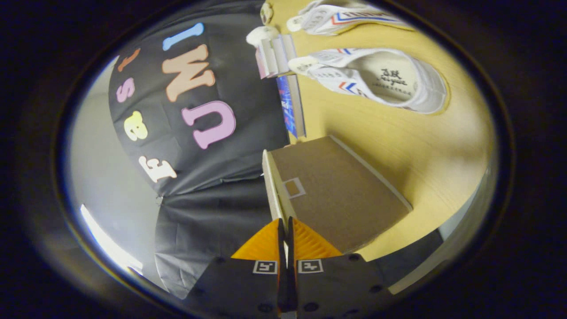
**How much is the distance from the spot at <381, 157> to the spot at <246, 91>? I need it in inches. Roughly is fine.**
Close to 32in.

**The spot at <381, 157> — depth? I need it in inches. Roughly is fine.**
Around 8in.

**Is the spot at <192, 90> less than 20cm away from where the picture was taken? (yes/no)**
no

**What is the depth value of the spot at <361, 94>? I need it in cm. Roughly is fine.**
Depth: 12cm.

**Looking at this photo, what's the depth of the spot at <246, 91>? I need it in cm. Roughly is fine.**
Approximately 73cm.

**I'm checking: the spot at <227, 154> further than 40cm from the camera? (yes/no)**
yes

